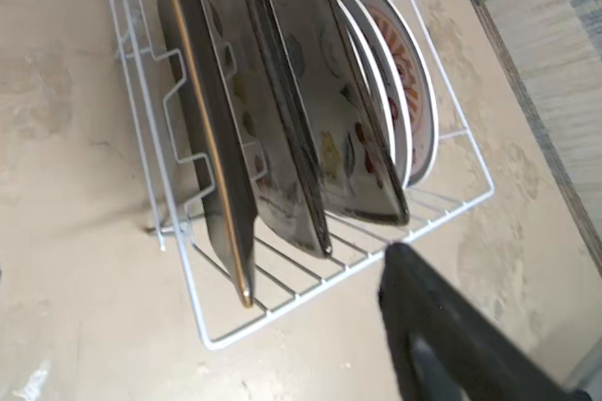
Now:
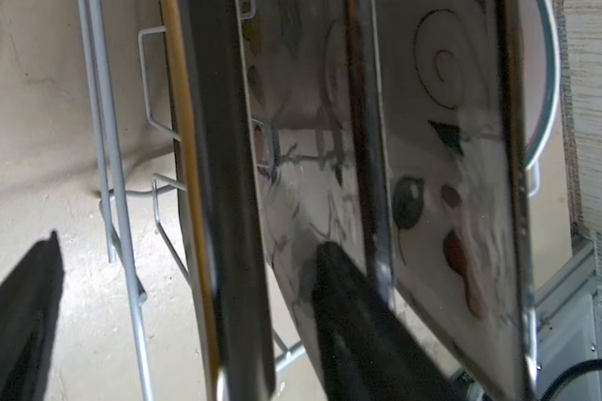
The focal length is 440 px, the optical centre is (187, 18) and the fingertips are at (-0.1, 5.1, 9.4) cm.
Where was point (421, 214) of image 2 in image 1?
[354, 157]
